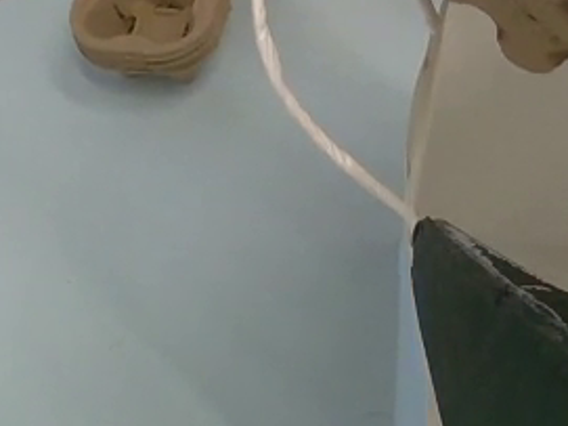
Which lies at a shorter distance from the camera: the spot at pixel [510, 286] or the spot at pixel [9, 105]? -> spot at pixel [510, 286]
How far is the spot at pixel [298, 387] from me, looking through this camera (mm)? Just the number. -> 484
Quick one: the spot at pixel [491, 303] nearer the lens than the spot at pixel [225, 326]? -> yes
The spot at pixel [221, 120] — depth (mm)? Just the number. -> 577
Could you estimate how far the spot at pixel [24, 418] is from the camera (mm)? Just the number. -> 486
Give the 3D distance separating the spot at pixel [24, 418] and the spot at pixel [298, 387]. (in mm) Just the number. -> 165
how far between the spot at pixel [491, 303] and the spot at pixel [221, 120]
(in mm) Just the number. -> 474
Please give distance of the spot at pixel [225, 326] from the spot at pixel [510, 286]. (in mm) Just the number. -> 401
